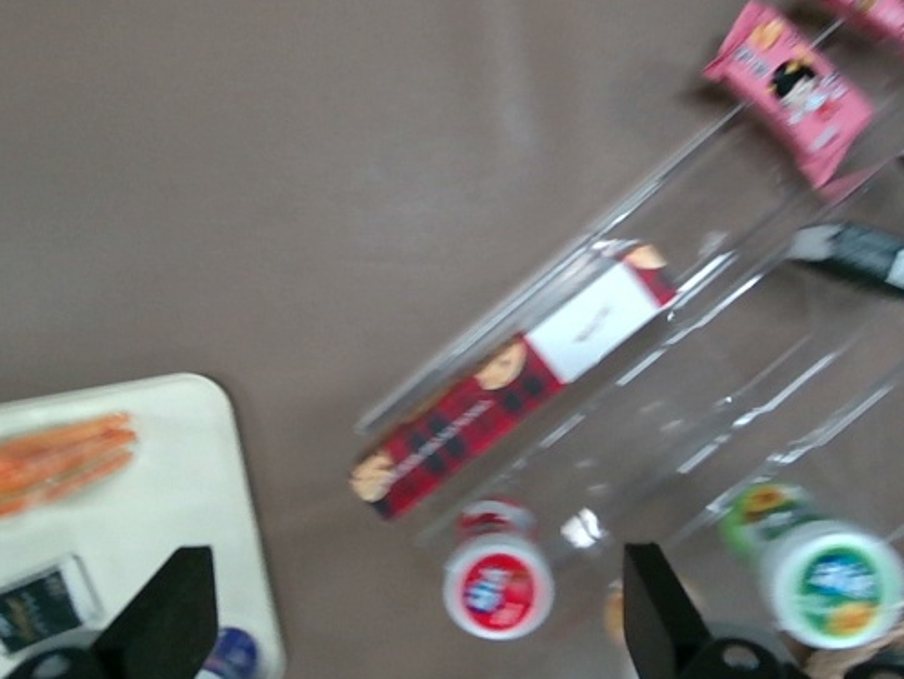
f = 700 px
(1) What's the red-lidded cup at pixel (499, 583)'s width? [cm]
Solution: 5.7 centimeters.
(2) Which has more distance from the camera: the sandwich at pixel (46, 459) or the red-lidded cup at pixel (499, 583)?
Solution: The sandwich.
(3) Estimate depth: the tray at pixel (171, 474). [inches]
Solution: 21.7 inches.
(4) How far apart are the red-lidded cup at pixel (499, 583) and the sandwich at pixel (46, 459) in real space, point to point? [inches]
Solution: 13.3 inches.
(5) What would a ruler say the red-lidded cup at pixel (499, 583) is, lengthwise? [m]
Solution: 0.084 meters.
